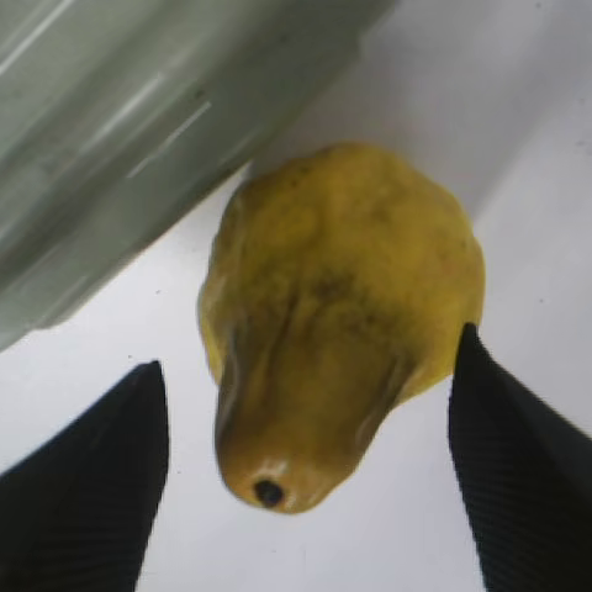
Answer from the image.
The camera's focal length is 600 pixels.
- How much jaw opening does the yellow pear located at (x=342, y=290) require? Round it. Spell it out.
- Seven centimetres.
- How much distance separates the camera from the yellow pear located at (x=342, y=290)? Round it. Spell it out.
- Twelve centimetres.
